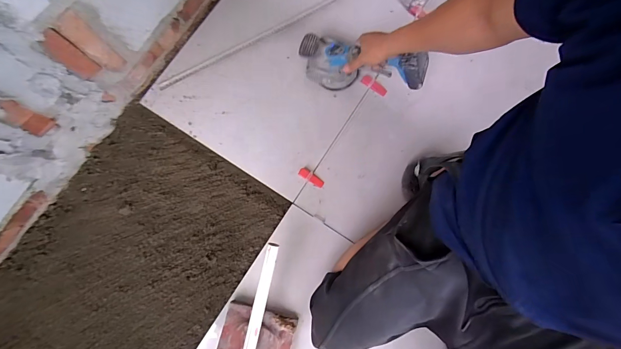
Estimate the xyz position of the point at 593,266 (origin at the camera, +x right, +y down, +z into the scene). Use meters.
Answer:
(0.265, 0.086, 0.291)

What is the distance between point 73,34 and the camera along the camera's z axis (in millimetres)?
614

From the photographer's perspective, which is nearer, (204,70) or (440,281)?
(440,281)

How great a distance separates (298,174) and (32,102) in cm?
55.8

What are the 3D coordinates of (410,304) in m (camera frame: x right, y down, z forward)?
(0.172, 0.224, 0.540)

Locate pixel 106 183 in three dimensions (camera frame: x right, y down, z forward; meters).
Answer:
(-0.520, 0.023, 0.811)

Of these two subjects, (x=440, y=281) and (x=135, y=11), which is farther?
(x=135, y=11)

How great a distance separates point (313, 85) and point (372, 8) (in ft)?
0.962

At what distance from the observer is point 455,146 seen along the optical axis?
0.801 meters

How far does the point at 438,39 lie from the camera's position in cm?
53.3

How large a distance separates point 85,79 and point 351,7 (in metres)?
0.699

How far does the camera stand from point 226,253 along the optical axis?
30.63 inches

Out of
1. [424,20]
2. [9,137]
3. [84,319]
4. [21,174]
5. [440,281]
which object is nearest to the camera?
[440,281]

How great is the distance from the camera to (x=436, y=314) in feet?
1.849

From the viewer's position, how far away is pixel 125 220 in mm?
792

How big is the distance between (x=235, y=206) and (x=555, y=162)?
0.664 meters

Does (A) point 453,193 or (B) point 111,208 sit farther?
(B) point 111,208

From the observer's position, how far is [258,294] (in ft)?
2.221

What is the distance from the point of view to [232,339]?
2.262ft

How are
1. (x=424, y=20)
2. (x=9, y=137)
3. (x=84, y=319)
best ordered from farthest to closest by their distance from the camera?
(x=84, y=319) > (x=9, y=137) > (x=424, y=20)

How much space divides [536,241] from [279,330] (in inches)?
21.85

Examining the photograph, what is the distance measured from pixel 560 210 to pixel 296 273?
1.893 ft

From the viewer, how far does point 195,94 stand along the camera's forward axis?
2.803 ft
